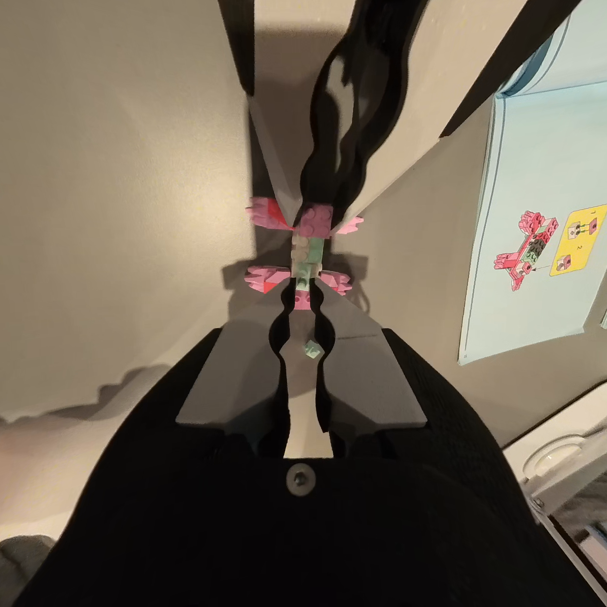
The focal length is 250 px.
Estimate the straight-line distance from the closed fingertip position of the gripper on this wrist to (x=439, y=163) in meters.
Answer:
0.109

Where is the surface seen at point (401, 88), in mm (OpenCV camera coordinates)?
(30, -66, 78)

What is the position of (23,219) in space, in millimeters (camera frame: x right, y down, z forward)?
(-145, -44, 132)

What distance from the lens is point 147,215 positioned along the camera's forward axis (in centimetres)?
14.0

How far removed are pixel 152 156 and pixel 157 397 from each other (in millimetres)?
122

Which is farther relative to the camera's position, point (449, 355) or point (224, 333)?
point (449, 355)

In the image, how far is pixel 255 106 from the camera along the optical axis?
0.082 meters

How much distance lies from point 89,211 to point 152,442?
135 millimetres

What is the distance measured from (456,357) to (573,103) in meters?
0.186

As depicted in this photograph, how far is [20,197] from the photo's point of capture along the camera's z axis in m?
0.127

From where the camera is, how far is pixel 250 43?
0.224ft

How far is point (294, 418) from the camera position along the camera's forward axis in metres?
0.229

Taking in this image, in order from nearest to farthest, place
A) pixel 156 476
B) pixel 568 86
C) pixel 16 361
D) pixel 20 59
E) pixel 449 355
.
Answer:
pixel 156 476
pixel 20 59
pixel 568 86
pixel 16 361
pixel 449 355

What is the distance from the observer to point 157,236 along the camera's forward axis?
146 mm

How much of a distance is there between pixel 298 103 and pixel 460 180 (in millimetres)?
129

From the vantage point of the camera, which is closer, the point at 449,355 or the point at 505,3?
the point at 505,3

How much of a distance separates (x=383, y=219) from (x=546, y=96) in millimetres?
110

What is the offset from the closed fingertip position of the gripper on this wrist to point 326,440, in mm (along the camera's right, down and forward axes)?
(23, 148, 97)

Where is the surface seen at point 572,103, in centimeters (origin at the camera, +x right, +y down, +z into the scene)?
(15.8, -11.7, 14.9)

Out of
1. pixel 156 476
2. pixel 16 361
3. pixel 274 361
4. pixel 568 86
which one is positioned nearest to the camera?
pixel 156 476

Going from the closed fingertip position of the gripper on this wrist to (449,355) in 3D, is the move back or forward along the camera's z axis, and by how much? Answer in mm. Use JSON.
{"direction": "forward", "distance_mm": 73}

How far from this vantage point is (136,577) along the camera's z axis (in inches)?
1.54

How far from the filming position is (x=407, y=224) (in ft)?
0.549

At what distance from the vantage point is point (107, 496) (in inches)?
2.02

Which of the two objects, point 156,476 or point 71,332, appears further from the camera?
point 71,332

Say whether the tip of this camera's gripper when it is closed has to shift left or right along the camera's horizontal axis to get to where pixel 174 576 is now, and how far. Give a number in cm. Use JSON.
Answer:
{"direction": "left", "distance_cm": 2.0}

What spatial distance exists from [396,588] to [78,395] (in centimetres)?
22.8
